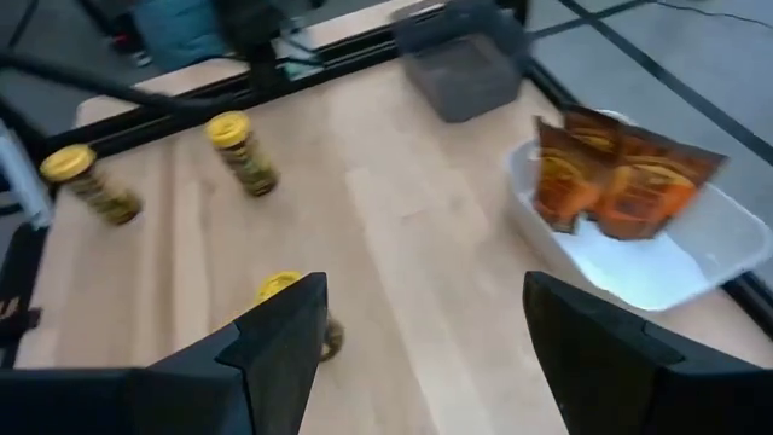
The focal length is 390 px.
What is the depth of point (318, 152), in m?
0.55
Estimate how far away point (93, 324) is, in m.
0.45
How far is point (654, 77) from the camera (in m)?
1.73
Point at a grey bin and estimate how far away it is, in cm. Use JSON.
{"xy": [463, 42], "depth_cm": 64.6}
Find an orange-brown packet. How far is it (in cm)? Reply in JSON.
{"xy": [575, 167], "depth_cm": 34.7}
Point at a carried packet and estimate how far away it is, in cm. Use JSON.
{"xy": [664, 169], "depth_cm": 32.8}
